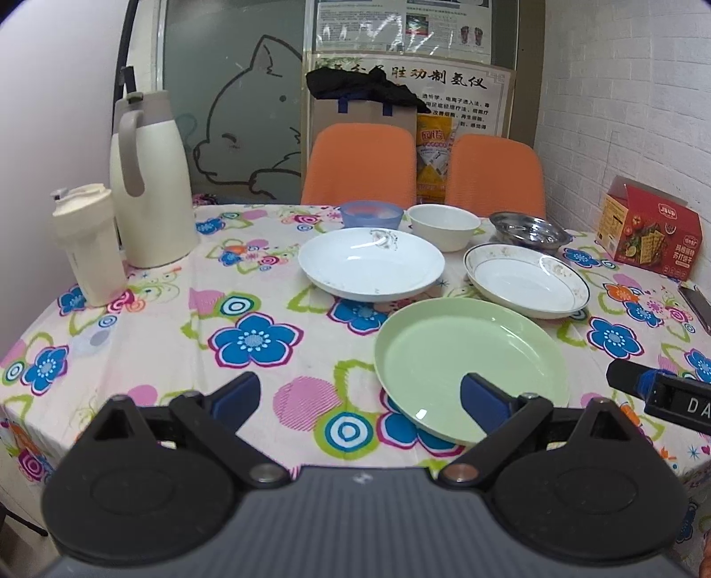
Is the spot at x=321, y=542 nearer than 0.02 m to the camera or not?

No

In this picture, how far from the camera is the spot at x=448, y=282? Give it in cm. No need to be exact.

Roughly 41 cm.

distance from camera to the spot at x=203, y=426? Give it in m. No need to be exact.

It's roughly 0.07 m from the lens.

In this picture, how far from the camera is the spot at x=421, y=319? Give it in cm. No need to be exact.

33 cm from the camera.

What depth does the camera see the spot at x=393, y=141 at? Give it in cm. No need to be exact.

I'd say 96 cm.

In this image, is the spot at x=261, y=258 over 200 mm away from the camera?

Yes

